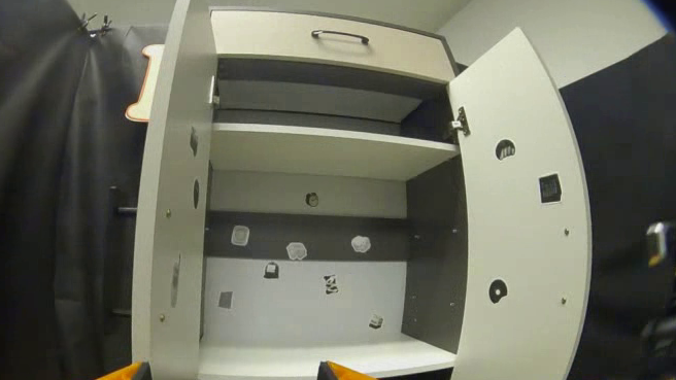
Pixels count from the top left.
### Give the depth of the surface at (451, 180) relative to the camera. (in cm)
Roughly 61.5cm.

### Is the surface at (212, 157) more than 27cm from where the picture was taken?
Yes.

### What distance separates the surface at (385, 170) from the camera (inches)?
Roughly 28.7in.

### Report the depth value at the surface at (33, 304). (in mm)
Roughly 424mm.

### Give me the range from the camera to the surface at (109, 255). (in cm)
Roughly 64.1cm.

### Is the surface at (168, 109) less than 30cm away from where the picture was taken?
Yes.

